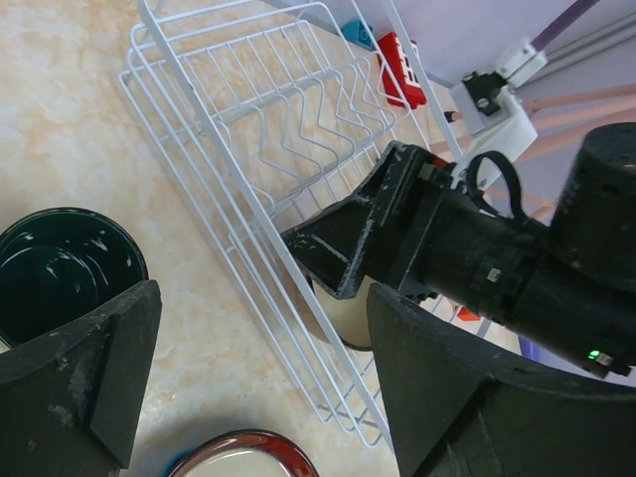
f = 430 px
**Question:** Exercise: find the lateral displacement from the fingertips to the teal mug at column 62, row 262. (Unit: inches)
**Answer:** 5.6 in left

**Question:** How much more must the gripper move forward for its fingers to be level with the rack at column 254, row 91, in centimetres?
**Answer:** 34.5 cm

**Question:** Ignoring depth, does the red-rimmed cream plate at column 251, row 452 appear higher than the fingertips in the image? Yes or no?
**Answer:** No

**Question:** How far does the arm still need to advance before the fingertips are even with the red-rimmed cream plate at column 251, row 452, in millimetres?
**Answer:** 10 mm

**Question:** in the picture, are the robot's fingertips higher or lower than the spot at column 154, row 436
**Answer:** Higher

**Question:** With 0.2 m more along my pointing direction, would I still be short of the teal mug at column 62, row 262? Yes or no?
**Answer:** No

